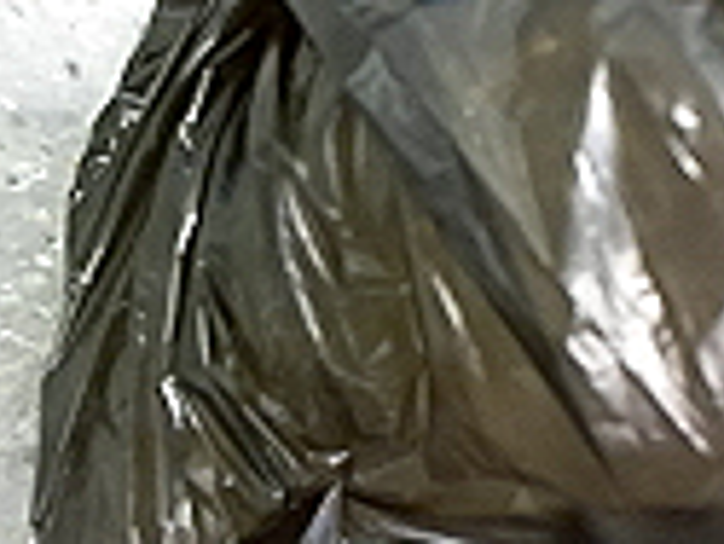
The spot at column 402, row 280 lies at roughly 12.3 cm from the camera.
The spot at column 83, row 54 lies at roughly 17.0 cm from the camera.
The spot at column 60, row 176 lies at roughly 17.1 cm from the camera.
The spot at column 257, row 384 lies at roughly 14.0 cm from the camera.
